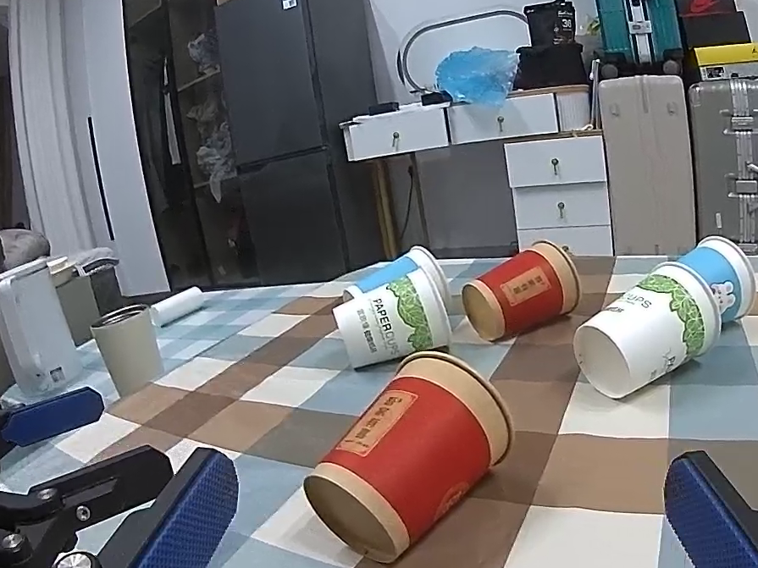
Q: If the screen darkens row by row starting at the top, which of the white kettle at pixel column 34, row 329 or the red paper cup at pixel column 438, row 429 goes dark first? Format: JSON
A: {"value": "the white kettle"}
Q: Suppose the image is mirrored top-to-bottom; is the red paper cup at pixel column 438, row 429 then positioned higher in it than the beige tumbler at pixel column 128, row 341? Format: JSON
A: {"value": "yes"}
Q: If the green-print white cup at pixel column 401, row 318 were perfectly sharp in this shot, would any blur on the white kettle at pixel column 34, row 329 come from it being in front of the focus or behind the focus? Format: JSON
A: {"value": "behind the focus"}
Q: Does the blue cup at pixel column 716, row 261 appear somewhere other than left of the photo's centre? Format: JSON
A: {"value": "yes"}
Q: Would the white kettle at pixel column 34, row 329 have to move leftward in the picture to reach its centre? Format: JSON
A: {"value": "no"}
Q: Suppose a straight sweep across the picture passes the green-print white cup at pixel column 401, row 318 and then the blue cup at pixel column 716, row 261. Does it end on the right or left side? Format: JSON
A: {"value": "right"}
